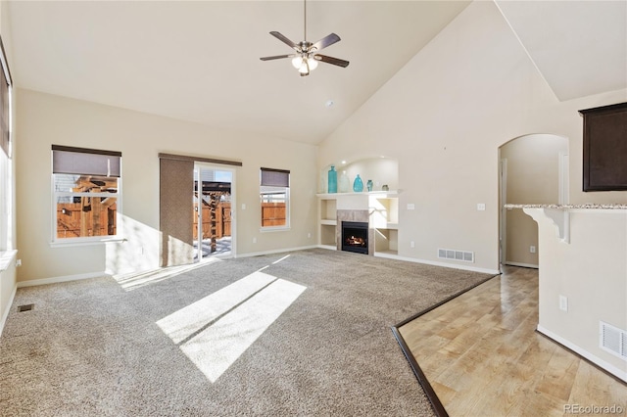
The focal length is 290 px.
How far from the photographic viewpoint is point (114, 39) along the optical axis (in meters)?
3.88

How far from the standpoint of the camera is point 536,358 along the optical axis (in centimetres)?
221

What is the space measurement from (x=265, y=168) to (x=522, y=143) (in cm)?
556

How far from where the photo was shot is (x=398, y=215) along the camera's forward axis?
651 cm

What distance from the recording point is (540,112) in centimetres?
448

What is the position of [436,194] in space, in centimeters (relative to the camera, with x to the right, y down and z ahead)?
(248, -29, 577)

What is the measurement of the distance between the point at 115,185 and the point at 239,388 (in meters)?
4.72

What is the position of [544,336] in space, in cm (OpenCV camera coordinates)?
(207, 115, 257)

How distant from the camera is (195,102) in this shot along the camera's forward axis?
543cm

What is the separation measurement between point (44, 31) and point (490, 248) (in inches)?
288

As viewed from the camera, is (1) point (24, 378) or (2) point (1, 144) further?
(2) point (1, 144)

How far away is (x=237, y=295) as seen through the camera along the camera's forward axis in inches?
150

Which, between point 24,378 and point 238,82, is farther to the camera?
point 238,82

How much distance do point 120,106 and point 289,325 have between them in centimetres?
487

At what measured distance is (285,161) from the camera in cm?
757

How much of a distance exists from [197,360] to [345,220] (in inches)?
221

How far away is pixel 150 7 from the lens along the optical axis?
11.9ft

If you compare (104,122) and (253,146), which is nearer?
(104,122)

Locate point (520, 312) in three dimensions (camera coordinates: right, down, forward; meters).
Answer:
(2.31, 1.16, 3.18)

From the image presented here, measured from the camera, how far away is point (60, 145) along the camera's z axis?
454 cm

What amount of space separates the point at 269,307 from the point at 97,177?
3.96 meters

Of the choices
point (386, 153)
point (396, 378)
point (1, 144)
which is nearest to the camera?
point (396, 378)

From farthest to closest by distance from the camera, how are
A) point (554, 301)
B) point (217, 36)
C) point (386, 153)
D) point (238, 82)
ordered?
1. point (386, 153)
2. point (238, 82)
3. point (217, 36)
4. point (554, 301)
